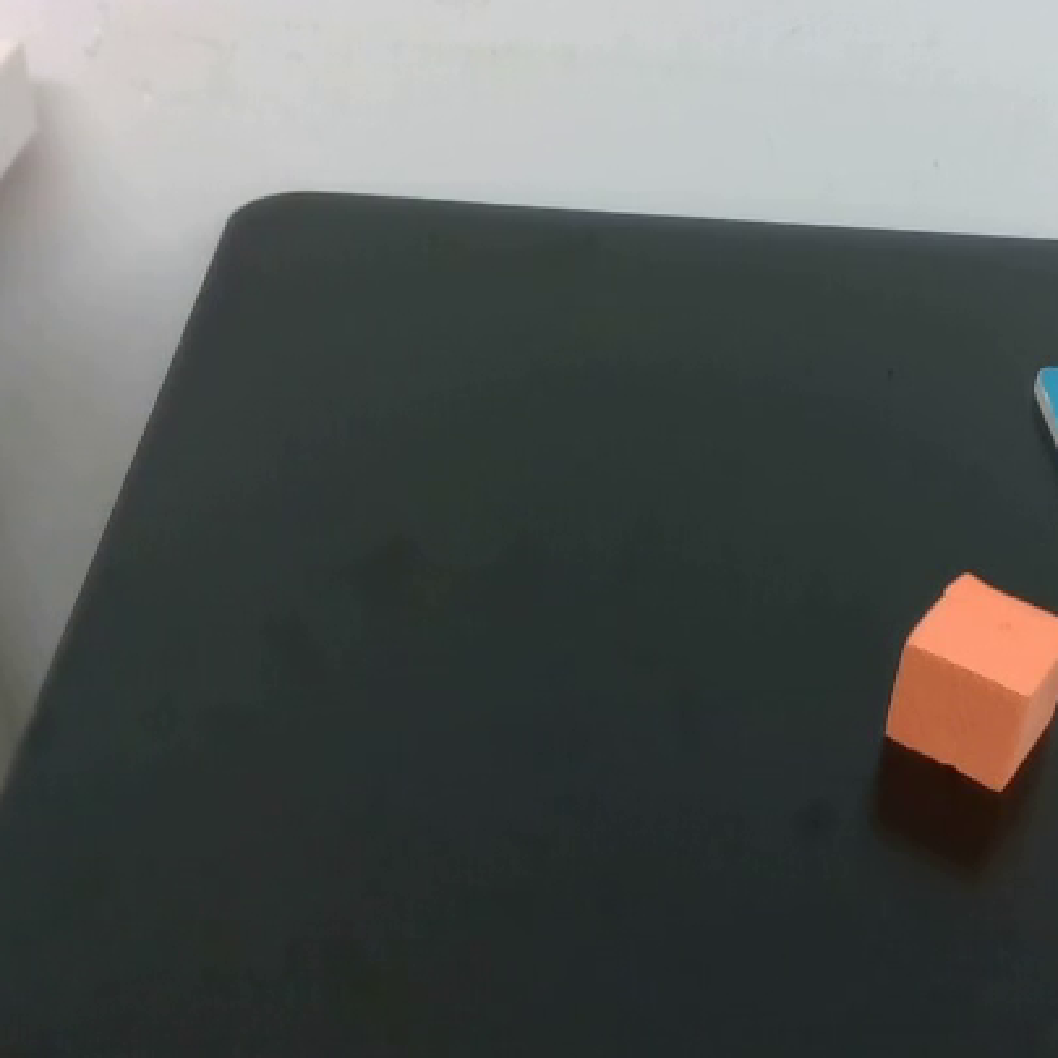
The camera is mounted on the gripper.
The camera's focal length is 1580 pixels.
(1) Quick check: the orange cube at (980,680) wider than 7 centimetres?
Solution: no
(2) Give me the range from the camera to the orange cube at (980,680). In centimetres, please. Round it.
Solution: It's 38 centimetres away.
